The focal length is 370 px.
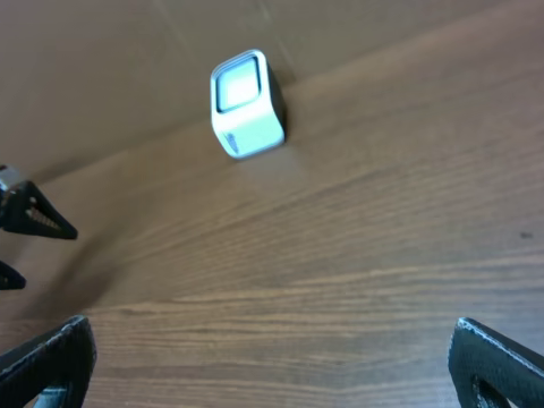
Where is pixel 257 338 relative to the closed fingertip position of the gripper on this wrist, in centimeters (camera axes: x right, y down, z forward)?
(-1.2, 8.2, 22.3)

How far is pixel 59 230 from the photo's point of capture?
41.2 centimetres

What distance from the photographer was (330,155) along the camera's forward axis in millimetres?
435

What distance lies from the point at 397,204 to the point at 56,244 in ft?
1.88

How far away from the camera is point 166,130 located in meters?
0.73

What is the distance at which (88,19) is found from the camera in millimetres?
578

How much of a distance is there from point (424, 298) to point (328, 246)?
10.1cm

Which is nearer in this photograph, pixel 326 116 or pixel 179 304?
pixel 179 304

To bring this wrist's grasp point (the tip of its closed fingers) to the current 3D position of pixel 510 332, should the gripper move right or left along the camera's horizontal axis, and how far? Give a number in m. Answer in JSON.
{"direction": "right", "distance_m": 0.153}

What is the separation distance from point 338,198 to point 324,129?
130mm

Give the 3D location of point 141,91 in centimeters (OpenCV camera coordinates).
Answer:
(-23.9, -20.6, 66.7)

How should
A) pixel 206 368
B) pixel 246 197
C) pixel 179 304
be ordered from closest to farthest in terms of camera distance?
1. pixel 206 368
2. pixel 179 304
3. pixel 246 197

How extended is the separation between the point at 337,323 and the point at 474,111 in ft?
0.84

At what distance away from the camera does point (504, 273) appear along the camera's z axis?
257 mm

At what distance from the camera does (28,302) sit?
544 mm

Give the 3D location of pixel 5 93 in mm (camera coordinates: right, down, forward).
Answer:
(-531, -220, 720)

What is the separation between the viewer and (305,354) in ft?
0.95

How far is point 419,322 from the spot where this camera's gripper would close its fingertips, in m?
0.21

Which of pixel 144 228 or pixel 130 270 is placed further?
pixel 144 228

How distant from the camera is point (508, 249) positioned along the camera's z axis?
0.876 feet

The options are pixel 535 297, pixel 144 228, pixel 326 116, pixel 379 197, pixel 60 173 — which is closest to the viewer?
pixel 535 297

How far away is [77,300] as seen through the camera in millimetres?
486

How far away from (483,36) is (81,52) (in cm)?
61.7

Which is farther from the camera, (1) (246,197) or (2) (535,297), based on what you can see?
(1) (246,197)

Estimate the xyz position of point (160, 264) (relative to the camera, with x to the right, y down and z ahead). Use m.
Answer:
(-0.137, 0.075, 0.452)

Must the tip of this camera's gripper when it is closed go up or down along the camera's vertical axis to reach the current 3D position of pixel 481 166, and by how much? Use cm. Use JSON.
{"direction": "up", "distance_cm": 6.8}

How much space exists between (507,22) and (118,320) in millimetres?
583
